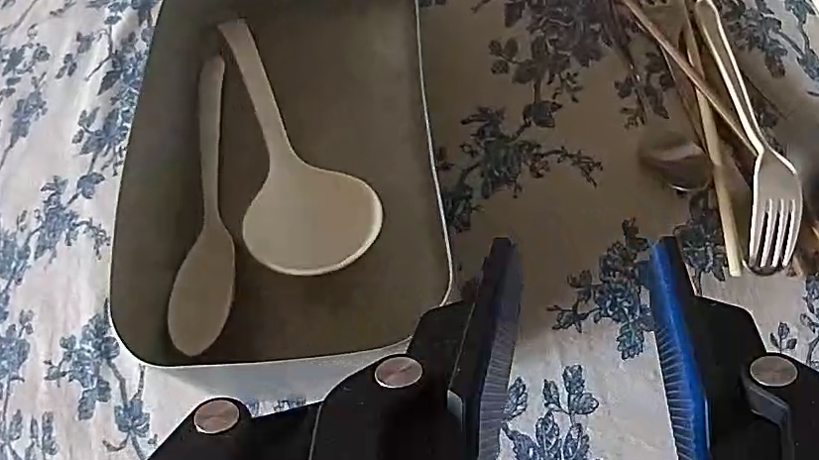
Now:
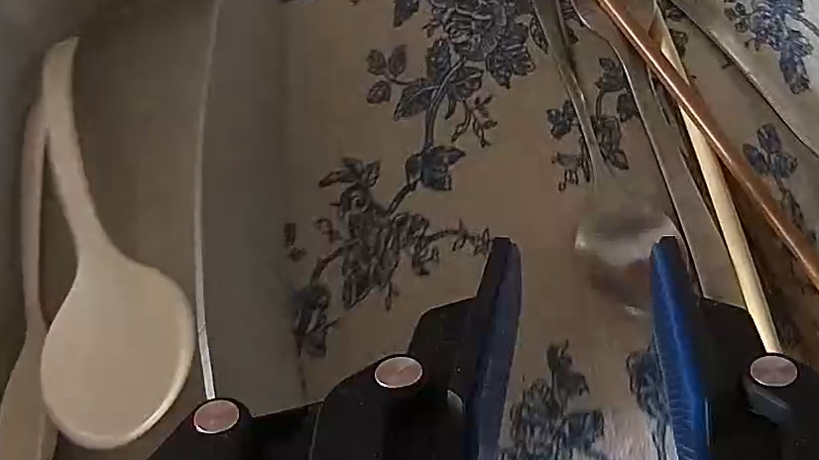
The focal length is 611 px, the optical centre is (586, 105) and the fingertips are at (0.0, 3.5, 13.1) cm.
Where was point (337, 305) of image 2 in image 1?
[478, 196]
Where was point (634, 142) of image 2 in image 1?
[671, 102]
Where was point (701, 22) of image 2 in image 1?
[711, 32]
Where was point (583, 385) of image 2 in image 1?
[646, 245]
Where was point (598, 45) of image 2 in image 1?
[645, 44]
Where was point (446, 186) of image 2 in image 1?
[551, 125]
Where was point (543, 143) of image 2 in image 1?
[613, 101]
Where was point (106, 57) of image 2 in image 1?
[272, 32]
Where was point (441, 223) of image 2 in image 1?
[549, 146]
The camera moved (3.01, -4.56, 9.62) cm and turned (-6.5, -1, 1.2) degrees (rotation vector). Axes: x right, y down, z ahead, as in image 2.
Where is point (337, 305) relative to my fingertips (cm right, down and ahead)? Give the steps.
Match in image 1: (478, 196)
Lens distortion: too large to triangulate
Estimated depth: about 15.4 cm
Right of the camera: about -7.0 cm
Down from the camera: about 5.6 cm
From the fingertips = (right, down, depth) - fingertips = (-7.0, 5.6, 15.4) - (0.0, 3.5, 13.1) = (-7.0, 2.1, 2.3) cm
If I closed now, would that point be between the fingertips? no
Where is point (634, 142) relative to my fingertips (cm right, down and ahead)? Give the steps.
Match in image 1: (671, 102)
Lens distortion: small
Corrected for the turn = (671, 102) rotated by (6.5, 1, -1.2) degrees = (682, 30)
Disparity in y = 30 - 142 = -112 px
Pixels from centre = 30 - 105 = -75 px
Depth = (focal length * move down - pixels from centre * move ahead) / disparity = (611 * (-4.56) - (-75) * 9.62) / (-112) = (-2786.16 - (-721.5)) / (-112) = -2064.66 / (-112) = 18.4 cm
Right of the camera = (x - centre x) * depth / focal length = (634 - 586) * 18.4 / 611 = 1.4 cm
Down from the camera = (y - centre y) * depth / focal length = (142 - 105) * 18.4 / 611 = 1.1 cm
From the fingertips = (right, down, depth) - fingertips = (1.4, 1.1, 18.4) - (0.0, 3.5, 13.1) = (1.4, -2.4, 5.3) cm
If I closed now, would that point be between the fingertips? no
